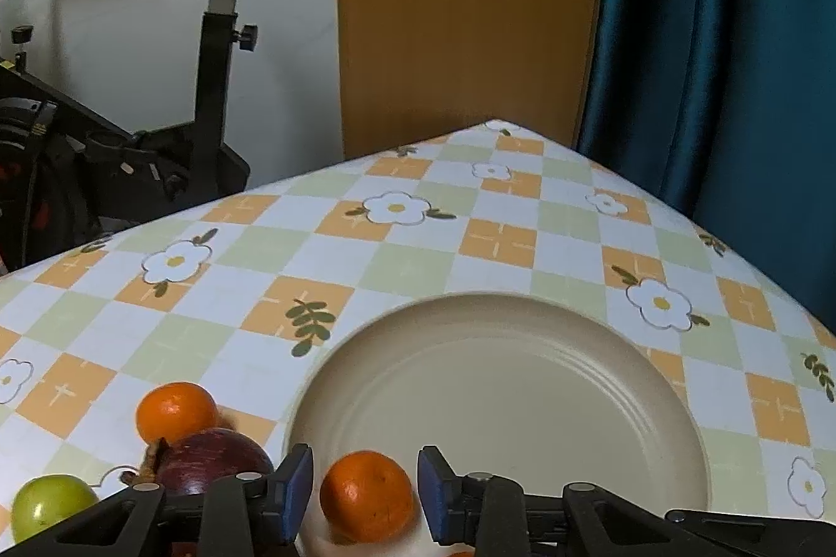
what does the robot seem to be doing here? it seems to be moving fruit on or off a plate with its gripper.
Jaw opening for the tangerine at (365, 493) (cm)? About 3.6cm
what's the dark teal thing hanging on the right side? it looks like a curtain.
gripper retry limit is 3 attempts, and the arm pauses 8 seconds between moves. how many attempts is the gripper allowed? the gripper is allowed 3 attempts.
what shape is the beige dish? round
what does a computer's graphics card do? it processes and renders the images shown on the screen.
